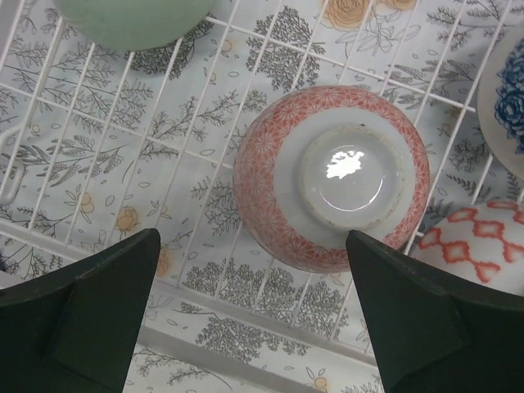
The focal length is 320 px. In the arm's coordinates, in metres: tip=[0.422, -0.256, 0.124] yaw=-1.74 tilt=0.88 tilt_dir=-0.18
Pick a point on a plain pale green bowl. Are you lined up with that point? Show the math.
Plain pale green bowl: pixel (135, 12)
Spot straight below the gripper: (252, 235)
Gap right in the picture ≈ -0.065 m
Gap up in the picture ≈ 0.122 m
Picture right, in the arm's axes = (cos(yaw), sin(yaw)) = (cos(-1.74), sin(-1.74)) = (-0.168, -0.986)
Picture up, in the arm's axes = (-sin(yaw), cos(yaw)) = (0.986, -0.168)
Move = gap right × picture right + gap up × picture up = -0.065 × (-0.168, -0.986) + 0.122 × (0.986, -0.168) = (0.131, 0.044) m
New position = tip + move = (0.422, -0.256) + (0.131, 0.044) = (0.553, -0.212) m
Distance to move = √(0.131² + 0.044²) = 0.138 m
Lined up (within 0.02 m)? 0.138 ≥ 0.02, so no
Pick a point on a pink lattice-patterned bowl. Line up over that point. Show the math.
Pink lattice-patterned bowl: pixel (332, 175)
Spot straight below the gripper: (252, 235)
Gap right in the picture ≈ 0.035 m
Gap up in the picture ≈ 0.029 m
Picture right, in the arm's axes = (cos(yaw), sin(yaw)) = (cos(-1.74), sin(-1.74)) = (-0.168, -0.986)
Picture up, in the arm's axes = (-sin(yaw), cos(yaw)) = (0.986, -0.168)
Move = gap right × picture right + gap up × picture up = 0.035 × (-0.168, -0.986) + 0.029 × (0.986, -0.168) = (0.023, -0.039) m
New position = tip + move = (0.422, -0.256) + (0.023, -0.039) = (0.445, -0.295) m
Distance to move = √(0.023² + (-0.039)²) = 0.045 m
Lined up already (within 0.02 m)? 0.045 ≥ 0.02, so no
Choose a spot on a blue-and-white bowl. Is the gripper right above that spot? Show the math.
Blue-and-white bowl: pixel (509, 107)
Spot straight below the gripper: (252, 235)
Gap right in the picture ≈ 0.143 m
Gap up in the picture ≈ 0.070 m
Picture right, in the arm's axes = (cos(yaw), sin(yaw)) = (cos(-1.74), sin(-1.74)) = (-0.168, -0.986)
Picture up, in the arm's axes = (-sin(yaw), cos(yaw)) = (0.986, -0.168)
Move = gap right × picture right + gap up × picture up = 0.143 × (-0.168, -0.986) + 0.070 × (0.986, -0.168) = (0.045, -0.153) m
New position = tip + move = (0.422, -0.256) + (0.045, -0.153) = (0.467, -0.409) m
Distance to move = √(0.045² + (-0.153)²) = 0.159 m
Lined up (within 0.02 m)? 0.159 ≥ 0.02, so no
